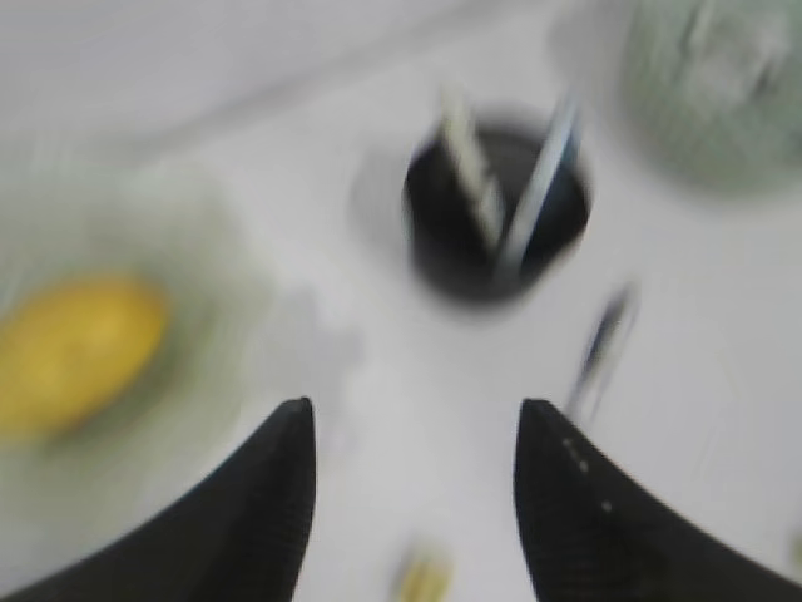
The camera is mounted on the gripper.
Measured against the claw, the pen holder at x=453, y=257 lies right.
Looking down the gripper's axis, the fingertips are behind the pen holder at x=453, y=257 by 160 mm.
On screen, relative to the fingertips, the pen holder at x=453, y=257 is higher.
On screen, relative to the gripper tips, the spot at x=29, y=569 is lower.
